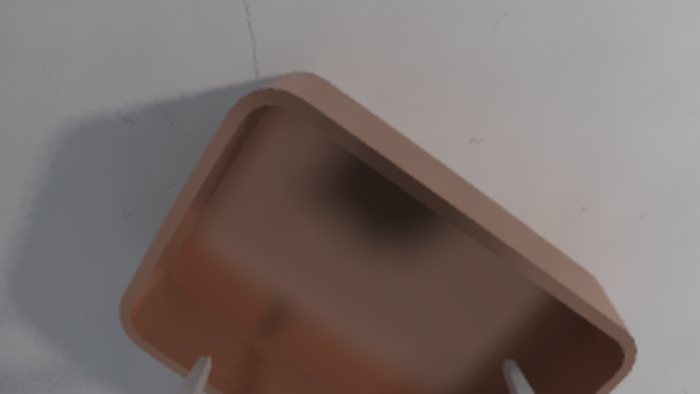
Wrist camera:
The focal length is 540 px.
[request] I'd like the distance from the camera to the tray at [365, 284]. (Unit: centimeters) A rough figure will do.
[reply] 21 cm
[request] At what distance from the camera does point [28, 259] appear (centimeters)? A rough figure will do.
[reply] 23 cm
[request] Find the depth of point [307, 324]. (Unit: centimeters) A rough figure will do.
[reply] 22 cm
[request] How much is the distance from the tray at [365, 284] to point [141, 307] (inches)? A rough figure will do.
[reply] 3 in
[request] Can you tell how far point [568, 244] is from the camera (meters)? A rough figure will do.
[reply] 0.20 m
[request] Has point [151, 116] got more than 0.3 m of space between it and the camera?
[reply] nope
